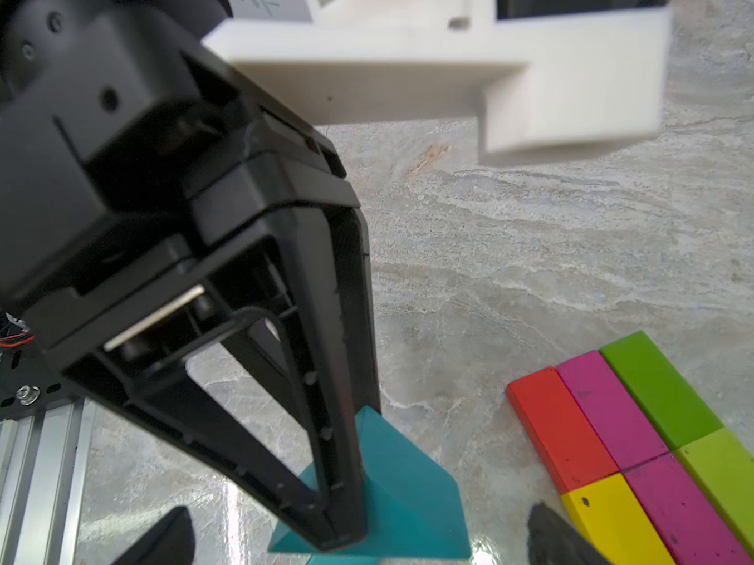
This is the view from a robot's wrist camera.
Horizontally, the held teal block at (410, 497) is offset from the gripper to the right.
